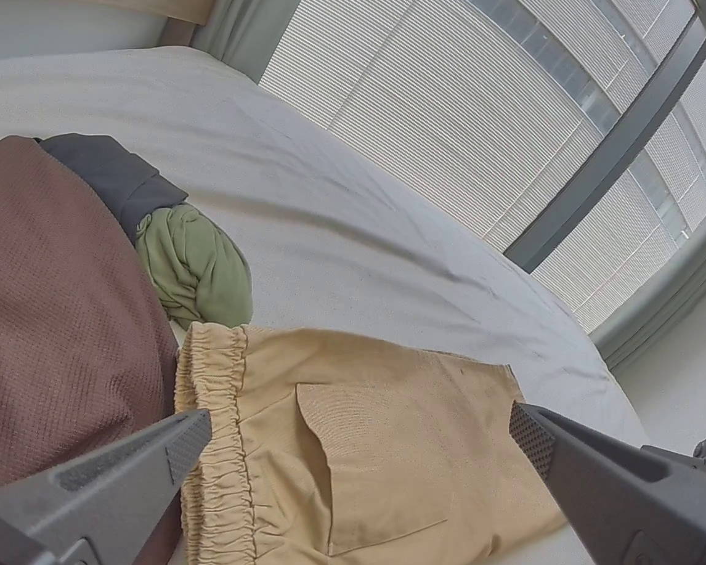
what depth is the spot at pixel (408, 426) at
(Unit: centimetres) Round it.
Roughly 26cm.
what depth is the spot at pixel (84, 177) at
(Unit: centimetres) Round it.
Roughly 20cm.
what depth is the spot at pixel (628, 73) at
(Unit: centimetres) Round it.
Roughly 92cm.
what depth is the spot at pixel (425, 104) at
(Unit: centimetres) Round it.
Roughly 107cm.
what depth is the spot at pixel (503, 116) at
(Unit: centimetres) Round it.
Roughly 109cm.
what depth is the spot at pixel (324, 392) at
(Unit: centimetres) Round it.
Roughly 24cm.
